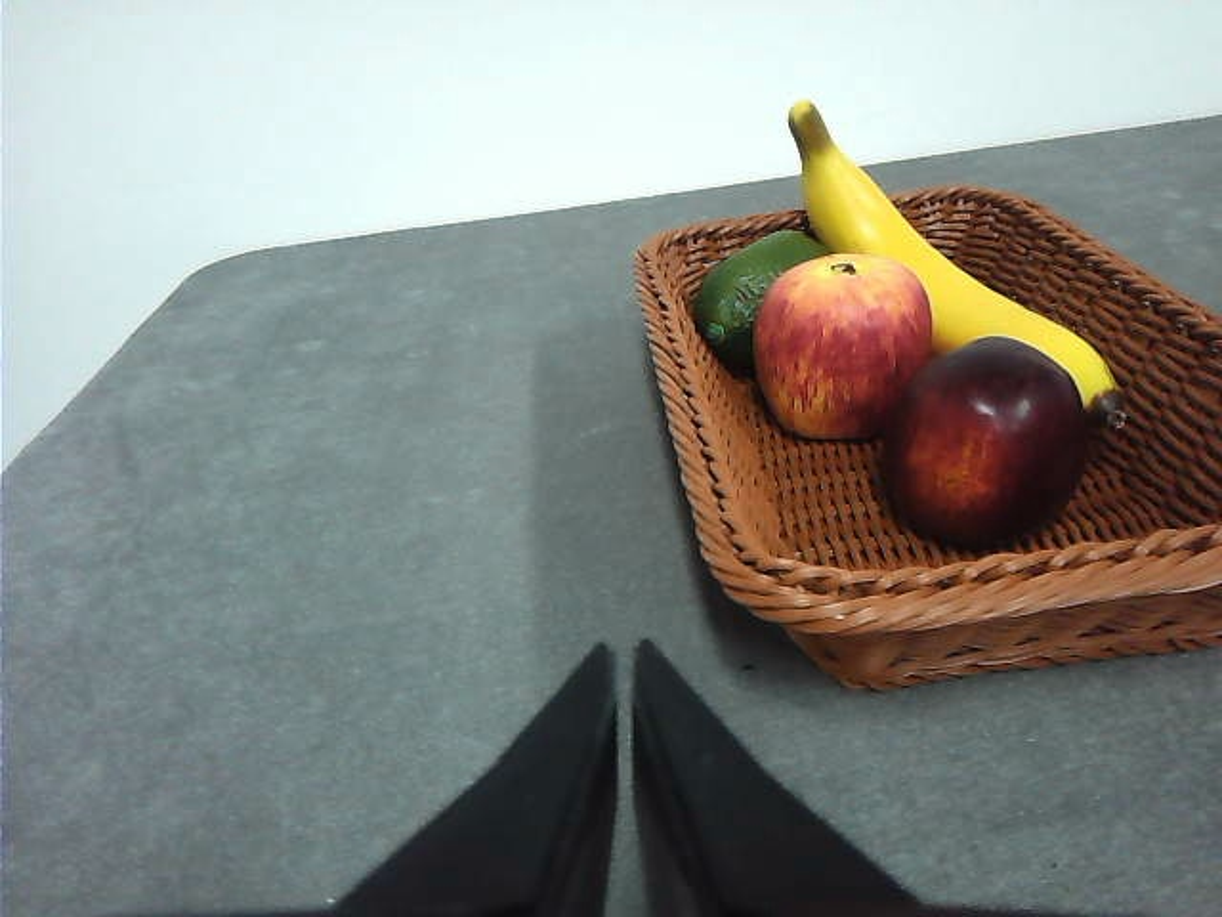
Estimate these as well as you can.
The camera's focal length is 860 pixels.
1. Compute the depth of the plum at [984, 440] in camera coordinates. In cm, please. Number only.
26.5
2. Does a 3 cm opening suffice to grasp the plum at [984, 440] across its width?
no
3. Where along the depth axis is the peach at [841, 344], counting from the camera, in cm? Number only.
32.1
